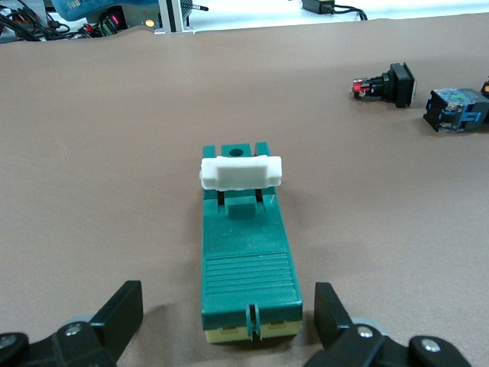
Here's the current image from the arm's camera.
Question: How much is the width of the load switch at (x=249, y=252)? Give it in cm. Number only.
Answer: 4

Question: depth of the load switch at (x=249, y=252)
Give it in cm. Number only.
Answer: 14

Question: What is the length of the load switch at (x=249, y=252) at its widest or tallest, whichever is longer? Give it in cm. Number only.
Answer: 11

